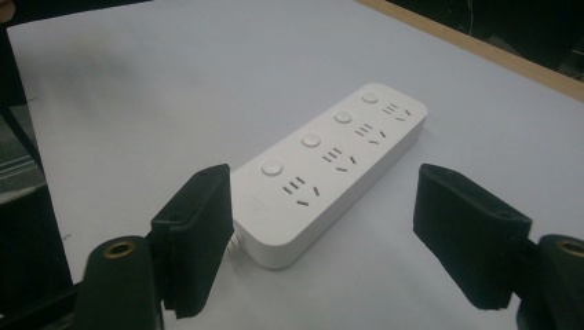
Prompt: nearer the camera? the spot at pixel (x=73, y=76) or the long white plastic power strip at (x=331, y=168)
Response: The long white plastic power strip at (x=331, y=168)

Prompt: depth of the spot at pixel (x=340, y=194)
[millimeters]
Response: 200 millimeters

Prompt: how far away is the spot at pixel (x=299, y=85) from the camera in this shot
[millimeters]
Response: 343 millimeters

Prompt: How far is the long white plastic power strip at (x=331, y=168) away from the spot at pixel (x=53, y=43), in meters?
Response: 0.416 meters

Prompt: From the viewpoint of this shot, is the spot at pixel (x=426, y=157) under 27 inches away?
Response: Yes

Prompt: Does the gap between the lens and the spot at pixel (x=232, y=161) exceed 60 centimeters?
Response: No

